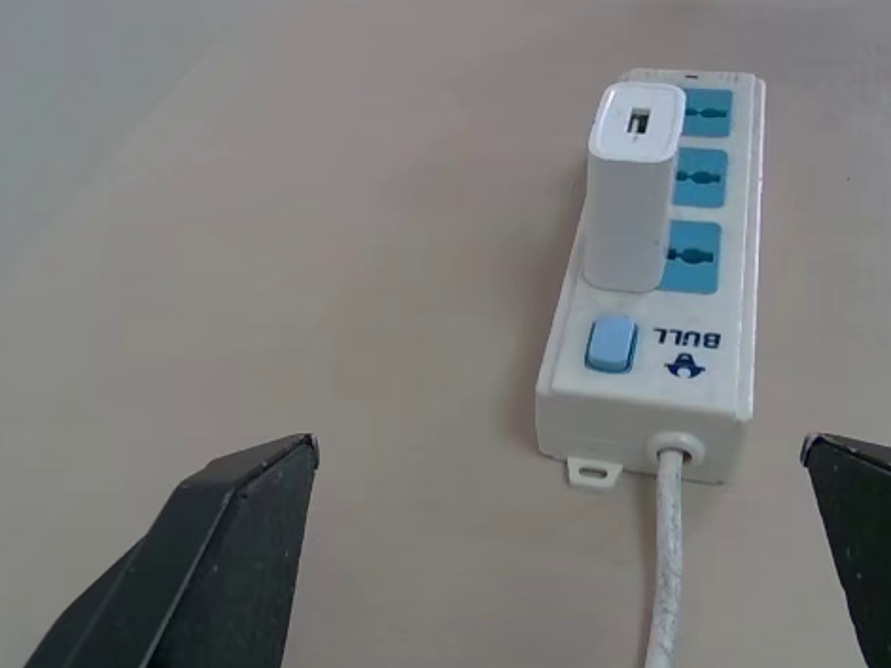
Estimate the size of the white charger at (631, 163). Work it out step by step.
True span ≈ 5.7 cm
Endpoints: (615, 289), (642, 83)
Apparent span = √((642 − 615)² + (289 − 83)²) = 208 px
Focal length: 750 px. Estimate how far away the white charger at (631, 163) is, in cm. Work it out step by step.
Distance from the camera = focal length × true span / apparent span = 750 × 5.7 / 208 = 20.6 cm
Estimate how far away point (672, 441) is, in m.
0.201
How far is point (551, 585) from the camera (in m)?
0.201
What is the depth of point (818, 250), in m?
0.268
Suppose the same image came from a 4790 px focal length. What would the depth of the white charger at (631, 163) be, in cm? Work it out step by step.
Distance from the camera = focal length × true span / apparent span = 4790 × 5.7 / 208 = 131.3 cm
